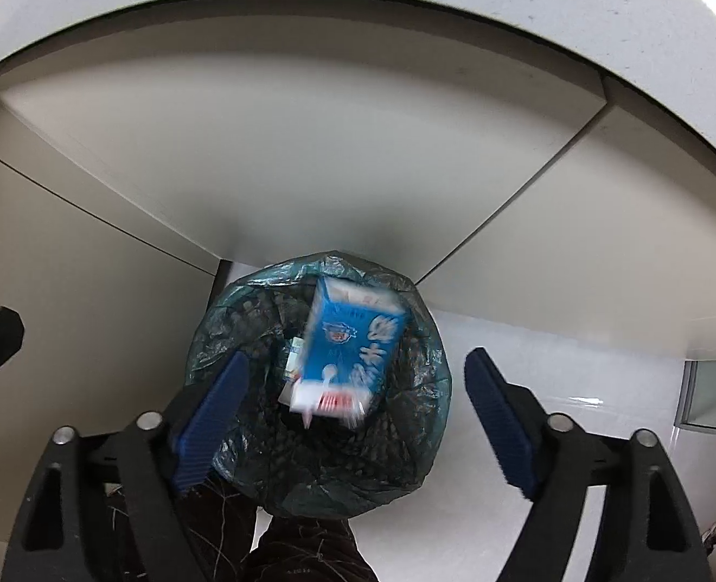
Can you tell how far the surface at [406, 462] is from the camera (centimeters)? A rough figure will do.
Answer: The surface at [406, 462] sits 31 centimeters from the camera.
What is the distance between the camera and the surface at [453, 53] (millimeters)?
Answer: The camera sees the surface at [453, 53] at a depth of 85 millimeters.
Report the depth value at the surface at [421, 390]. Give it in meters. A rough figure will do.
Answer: Measured from the camera, the surface at [421, 390] is 0.32 meters away.
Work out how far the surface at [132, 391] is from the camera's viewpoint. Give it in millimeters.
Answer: The z-distance from the camera to the surface at [132, 391] is 487 millimeters.
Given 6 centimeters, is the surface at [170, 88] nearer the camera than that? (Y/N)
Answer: N.
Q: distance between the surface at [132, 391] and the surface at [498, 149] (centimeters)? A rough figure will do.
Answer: The surface at [132, 391] and the surface at [498, 149] sit about 64 centimeters from each other.
